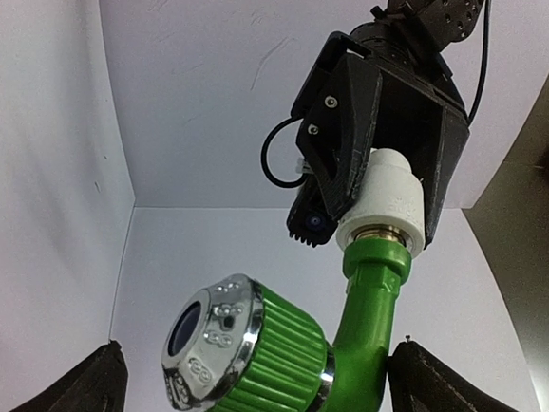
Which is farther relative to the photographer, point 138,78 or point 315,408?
point 138,78

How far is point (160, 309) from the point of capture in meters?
0.586

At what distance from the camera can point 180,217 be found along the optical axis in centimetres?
74.9

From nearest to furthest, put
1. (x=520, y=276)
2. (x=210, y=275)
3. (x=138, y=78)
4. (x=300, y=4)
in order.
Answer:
(x=300, y=4)
(x=138, y=78)
(x=210, y=275)
(x=520, y=276)

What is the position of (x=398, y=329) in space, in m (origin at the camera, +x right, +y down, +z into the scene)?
(0.261, 0.258, 0.620)

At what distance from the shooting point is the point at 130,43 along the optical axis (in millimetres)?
464

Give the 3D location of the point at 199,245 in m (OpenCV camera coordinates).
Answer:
(-0.164, 0.087, 0.705)

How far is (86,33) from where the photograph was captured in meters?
0.365

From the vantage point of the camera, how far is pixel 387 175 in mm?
133

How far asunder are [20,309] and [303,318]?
302 mm

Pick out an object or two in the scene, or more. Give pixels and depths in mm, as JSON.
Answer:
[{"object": "fitting", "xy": [388, 206], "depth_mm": 121}, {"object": "tap", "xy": [274, 363], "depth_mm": 67}]

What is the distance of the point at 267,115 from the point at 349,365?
57.1cm

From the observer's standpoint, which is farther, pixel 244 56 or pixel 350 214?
pixel 244 56

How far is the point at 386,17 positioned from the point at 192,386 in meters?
0.290

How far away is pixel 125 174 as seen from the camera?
0.626m

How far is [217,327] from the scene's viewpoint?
7.1cm

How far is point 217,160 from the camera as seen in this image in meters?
0.683

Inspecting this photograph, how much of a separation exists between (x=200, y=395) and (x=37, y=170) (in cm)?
32.8
